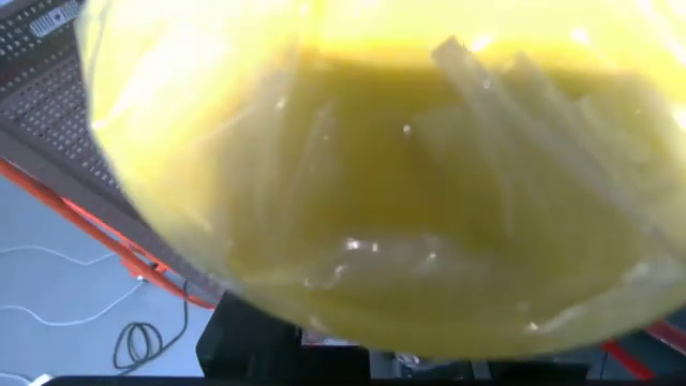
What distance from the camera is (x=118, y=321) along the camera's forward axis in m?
1.118

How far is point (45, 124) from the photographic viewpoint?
40.9 cm

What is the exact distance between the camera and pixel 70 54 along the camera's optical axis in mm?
467

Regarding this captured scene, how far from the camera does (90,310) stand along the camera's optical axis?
3.705 feet

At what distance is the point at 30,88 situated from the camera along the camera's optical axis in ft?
1.416

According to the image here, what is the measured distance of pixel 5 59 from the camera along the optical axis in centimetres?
41.6

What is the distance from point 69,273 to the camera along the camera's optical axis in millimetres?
1171

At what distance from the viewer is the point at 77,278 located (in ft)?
3.820

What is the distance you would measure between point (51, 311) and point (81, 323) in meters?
0.115

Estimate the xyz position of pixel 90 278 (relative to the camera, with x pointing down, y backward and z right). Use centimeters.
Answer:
(28.1, -116.3, -85.0)

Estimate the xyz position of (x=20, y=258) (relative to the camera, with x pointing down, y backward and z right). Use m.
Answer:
(0.220, -1.182, -1.105)

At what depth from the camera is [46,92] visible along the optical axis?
1.418 feet

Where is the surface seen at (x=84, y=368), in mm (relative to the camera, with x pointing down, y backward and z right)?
(539, -1066, -802)
